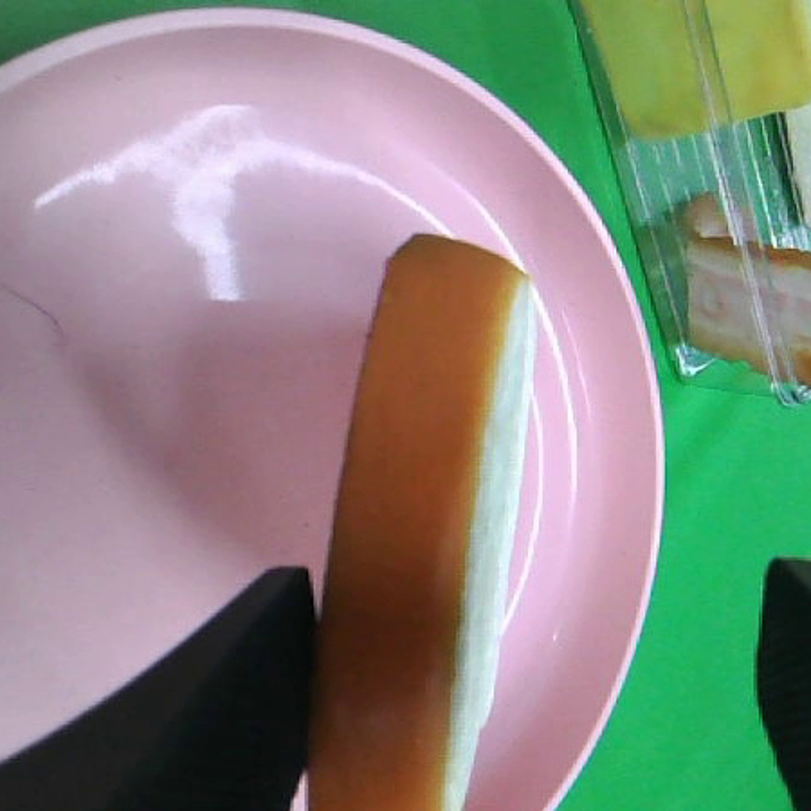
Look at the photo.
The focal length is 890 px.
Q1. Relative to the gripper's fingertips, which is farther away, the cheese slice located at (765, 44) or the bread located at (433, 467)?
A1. the cheese slice

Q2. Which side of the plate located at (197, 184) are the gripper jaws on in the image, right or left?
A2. right

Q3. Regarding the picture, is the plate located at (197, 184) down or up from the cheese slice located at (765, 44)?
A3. down

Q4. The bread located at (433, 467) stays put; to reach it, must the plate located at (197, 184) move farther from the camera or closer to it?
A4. closer

